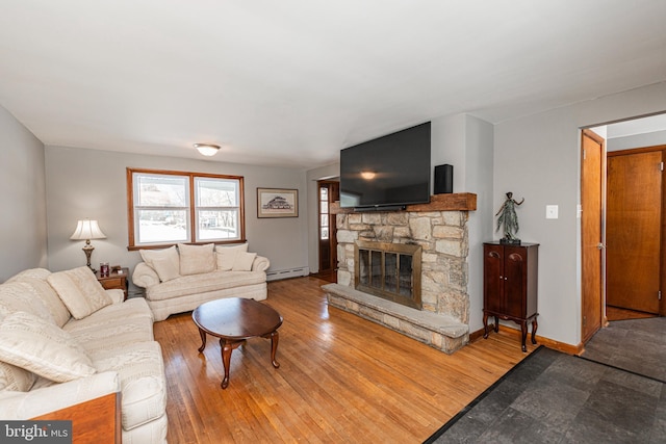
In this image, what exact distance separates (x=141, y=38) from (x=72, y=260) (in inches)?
152

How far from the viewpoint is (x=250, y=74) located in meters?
2.05

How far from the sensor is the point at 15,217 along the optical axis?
2.73m

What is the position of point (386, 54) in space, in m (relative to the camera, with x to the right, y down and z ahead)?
(0.33, -1.05, 1.81)

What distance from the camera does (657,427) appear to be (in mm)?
1791

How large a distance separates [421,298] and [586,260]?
163 centimetres

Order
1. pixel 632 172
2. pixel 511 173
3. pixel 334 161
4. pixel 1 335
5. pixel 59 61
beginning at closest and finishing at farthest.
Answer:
pixel 1 335 < pixel 59 61 < pixel 511 173 < pixel 632 172 < pixel 334 161

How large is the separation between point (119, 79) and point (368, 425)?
293 cm

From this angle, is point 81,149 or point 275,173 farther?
point 275,173

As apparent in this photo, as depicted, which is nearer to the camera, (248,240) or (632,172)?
(632,172)

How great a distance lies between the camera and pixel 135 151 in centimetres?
434

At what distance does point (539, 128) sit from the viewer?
2906 mm

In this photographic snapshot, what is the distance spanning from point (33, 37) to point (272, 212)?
4381 mm

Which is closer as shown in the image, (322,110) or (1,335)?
(1,335)

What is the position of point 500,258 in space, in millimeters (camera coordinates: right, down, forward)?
(1683, 367, 2926)

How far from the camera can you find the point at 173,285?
3941 millimetres

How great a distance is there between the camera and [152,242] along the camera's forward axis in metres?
4.68

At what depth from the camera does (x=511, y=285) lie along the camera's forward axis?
9.31 feet

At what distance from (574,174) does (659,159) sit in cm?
191

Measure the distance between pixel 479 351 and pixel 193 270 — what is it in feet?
12.9

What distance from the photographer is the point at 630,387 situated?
220cm

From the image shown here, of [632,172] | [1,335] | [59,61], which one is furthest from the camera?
[632,172]

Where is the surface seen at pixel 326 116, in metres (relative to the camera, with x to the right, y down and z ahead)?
(-0.07, -1.08, 2.99)
